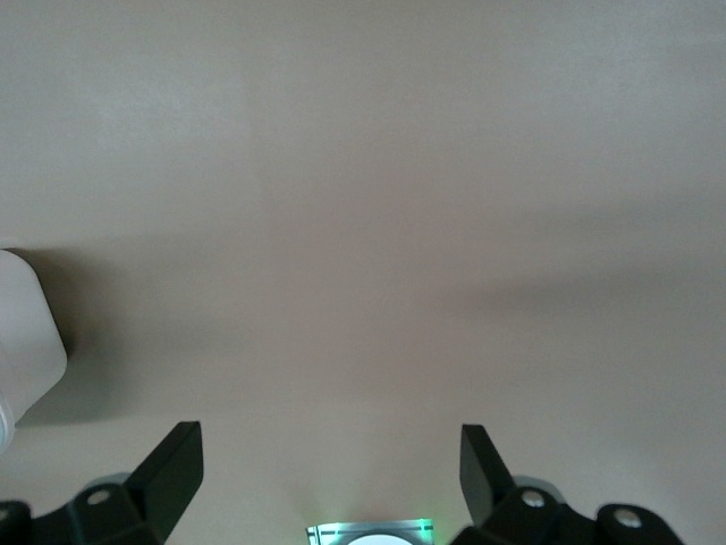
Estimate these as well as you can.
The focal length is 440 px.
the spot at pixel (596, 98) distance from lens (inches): 19.1
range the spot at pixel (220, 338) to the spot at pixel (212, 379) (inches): 2.6
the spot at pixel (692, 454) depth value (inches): 24.7
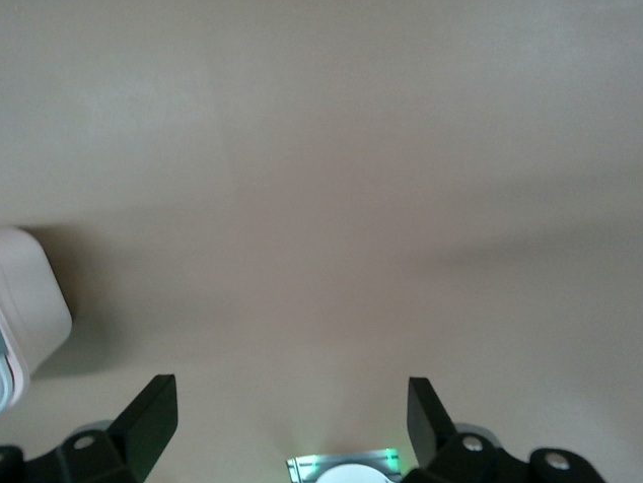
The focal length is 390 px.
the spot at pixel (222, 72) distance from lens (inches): 19.9
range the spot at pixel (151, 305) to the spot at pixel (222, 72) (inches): 14.4
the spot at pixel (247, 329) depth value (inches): 24.4
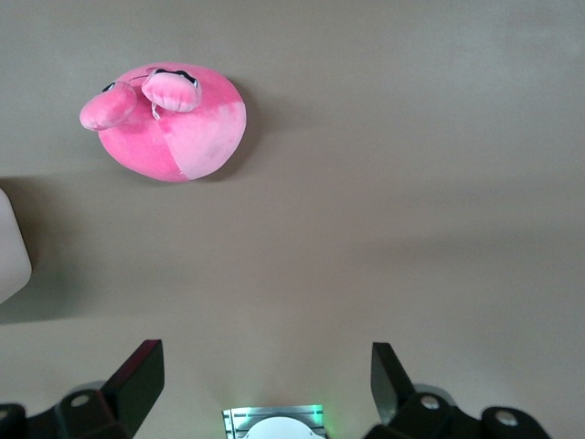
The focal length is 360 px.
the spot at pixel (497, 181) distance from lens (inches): 21.9
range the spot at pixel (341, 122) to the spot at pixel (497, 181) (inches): 10.5
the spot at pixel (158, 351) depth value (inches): 5.8
